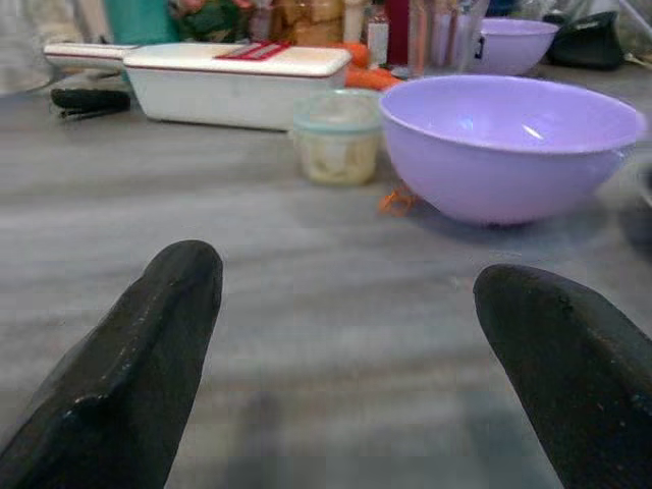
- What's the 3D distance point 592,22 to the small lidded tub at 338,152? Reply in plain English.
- Somewhere around 52.6 cm.
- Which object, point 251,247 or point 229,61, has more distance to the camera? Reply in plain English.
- I think point 229,61.
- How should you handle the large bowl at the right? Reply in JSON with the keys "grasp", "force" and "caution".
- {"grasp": "pinch the rim with one finger inside and one outside", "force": "gentle but firm", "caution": "keep it level in case there is something inside, and avoid knocking the small tub beside it"}
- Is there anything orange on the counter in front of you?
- Yes, there are orange items on the counter, including some that look like carrots towards the back.
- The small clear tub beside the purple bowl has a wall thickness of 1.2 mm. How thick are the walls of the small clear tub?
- The walls of the small clear tub are 1.2 mm thick.
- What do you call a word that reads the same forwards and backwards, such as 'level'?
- A word that reads the same in both directions is called a palindrome.
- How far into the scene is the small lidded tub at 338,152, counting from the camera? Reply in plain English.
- About 26.3 cm from the camera.
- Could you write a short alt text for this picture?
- A robot gripper's two dark fingers reach over a grey countertop towards a purple bowl, containers and other kitchen items.
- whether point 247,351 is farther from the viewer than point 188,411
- Yes.
